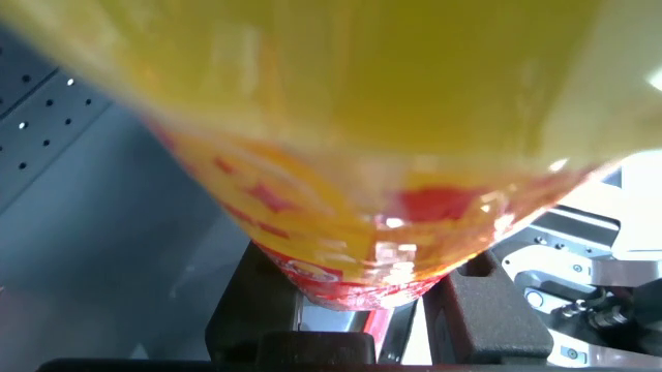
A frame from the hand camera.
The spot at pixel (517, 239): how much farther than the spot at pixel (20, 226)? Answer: 15.1 cm.
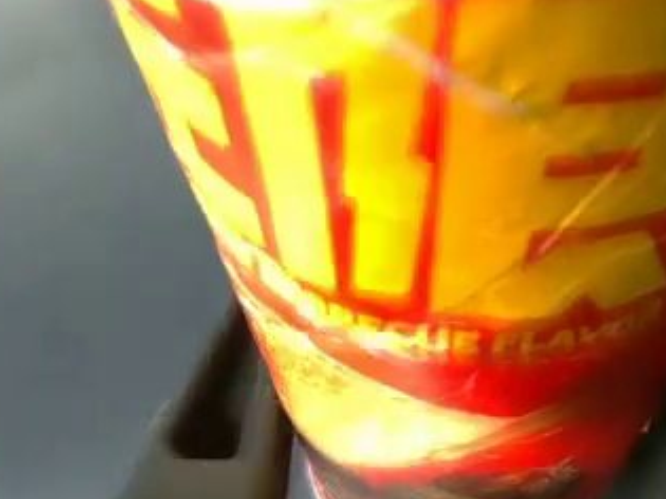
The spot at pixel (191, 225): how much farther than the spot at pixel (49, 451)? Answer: 3.3 cm.
